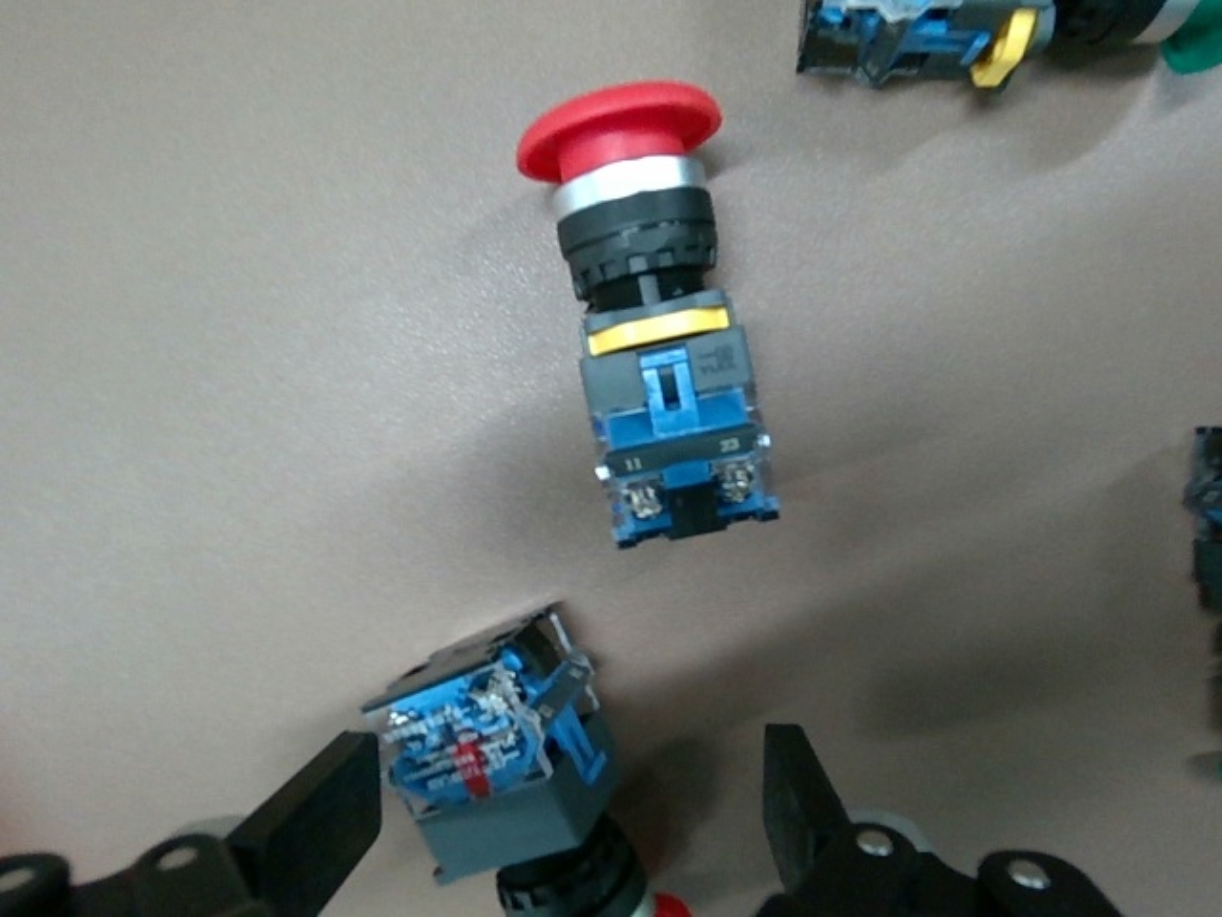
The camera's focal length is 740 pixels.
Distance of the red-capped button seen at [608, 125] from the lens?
12.4 cm
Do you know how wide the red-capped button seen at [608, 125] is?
1.1 cm
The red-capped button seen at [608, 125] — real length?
3.6 cm
